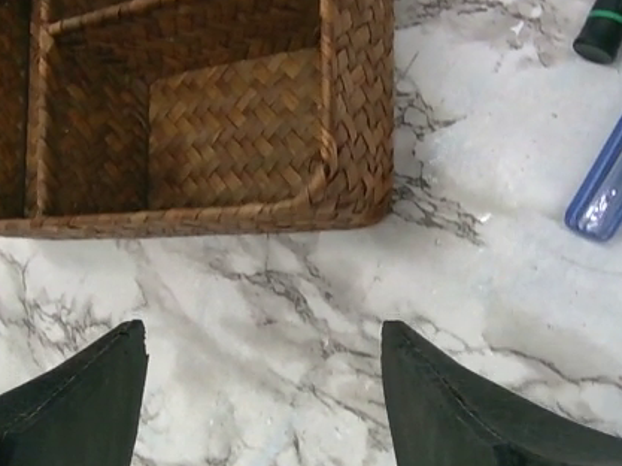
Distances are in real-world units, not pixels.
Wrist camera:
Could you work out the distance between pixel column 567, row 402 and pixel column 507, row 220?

roughly 8.1 centimeters

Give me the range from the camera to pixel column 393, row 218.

roughly 28.3 centimeters

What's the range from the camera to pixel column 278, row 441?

roughly 29.9 centimeters

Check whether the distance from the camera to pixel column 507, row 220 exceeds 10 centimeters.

yes

